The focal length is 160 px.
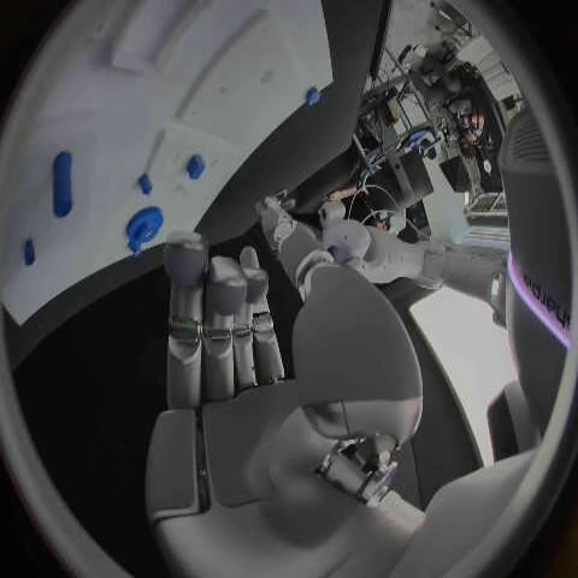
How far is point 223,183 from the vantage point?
26.8cm

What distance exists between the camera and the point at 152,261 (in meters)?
0.306

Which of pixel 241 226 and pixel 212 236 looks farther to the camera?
pixel 241 226

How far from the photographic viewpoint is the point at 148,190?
12.9 centimetres

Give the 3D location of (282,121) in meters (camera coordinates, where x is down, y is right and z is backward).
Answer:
(-0.214, -0.004, -0.205)

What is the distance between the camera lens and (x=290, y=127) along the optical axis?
237mm

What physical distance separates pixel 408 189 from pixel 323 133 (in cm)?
100.5

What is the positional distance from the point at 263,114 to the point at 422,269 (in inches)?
18.36

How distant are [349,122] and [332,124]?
71 millimetres

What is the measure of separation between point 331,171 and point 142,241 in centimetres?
143.0

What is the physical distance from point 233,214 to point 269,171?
0.164 m

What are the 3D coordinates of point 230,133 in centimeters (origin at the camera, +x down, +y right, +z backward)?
(-16.2, -7.0, -16.6)

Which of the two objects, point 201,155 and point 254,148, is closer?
point 201,155

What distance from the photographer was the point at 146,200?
15.1 centimetres

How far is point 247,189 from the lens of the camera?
1.225 ft

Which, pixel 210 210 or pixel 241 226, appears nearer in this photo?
pixel 210 210

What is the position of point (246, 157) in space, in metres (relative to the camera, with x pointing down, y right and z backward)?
(-0.184, -0.067, -0.242)

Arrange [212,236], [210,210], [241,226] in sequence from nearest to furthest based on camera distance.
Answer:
[210,210] < [212,236] < [241,226]

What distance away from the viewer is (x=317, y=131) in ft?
0.983

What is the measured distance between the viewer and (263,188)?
43.4 centimetres

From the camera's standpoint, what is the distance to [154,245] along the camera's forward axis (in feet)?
0.824

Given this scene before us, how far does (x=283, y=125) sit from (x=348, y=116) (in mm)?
201

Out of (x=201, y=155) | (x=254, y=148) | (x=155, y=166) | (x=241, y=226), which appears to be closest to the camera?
(x=155, y=166)
